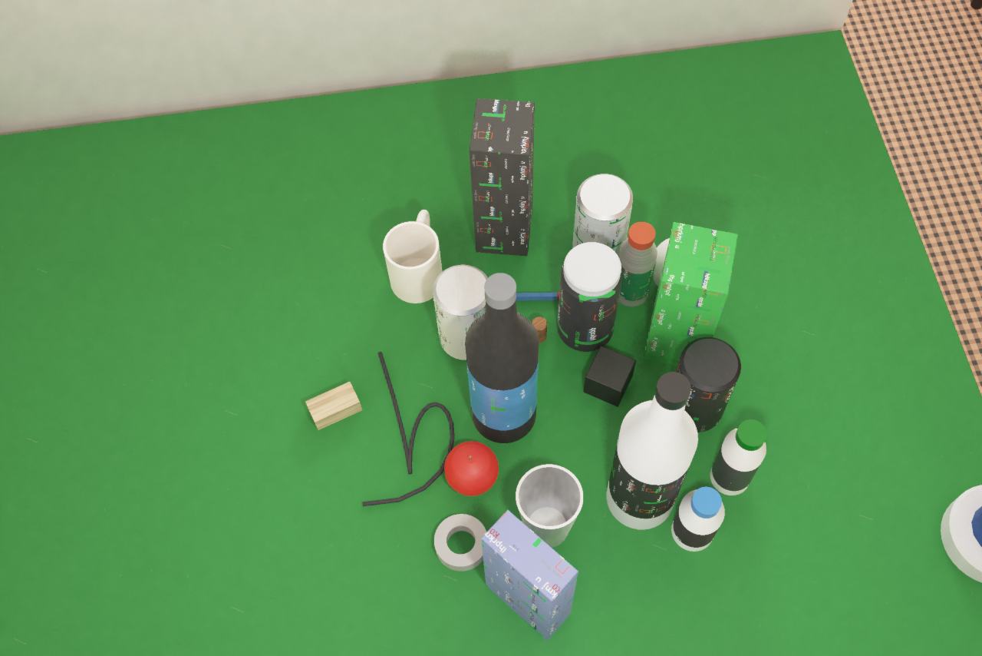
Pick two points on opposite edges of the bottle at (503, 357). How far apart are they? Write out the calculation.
Physical size ≈ 7.2 cm
Edges: (466, 357), (538, 357)
Apparent size = 538 − 466 = 72 px
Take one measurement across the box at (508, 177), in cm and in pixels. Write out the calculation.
Physical size ≈ 7.0 cm
Edges: (471, 176), (532, 178)
Apparent size = √((532 − 471)² + (178 − 176)²) = 61 px
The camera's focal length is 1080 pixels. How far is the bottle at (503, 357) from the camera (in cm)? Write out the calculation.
Distance = focal length × physical size ÷ apparent size = 1080 × 7.2 ÷ 72 = 108.0 cm
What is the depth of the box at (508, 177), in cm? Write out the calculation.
Distance = focal length × physical size ÷ apparent size = 1080 × 7.0 ÷ 61 = 123.9 cm
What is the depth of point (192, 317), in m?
1.343
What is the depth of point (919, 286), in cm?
134.0
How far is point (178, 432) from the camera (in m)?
1.273
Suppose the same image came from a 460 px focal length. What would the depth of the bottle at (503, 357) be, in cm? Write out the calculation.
Distance = focal length × physical size ÷ apparent size = 460 × 7.2 ÷ 72 = 46.0 cm
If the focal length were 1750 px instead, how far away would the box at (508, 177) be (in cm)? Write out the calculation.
Distance = focal length × physical size ÷ apparent size = 1750 × 7.0 ÷ 61 = 200.8 cm
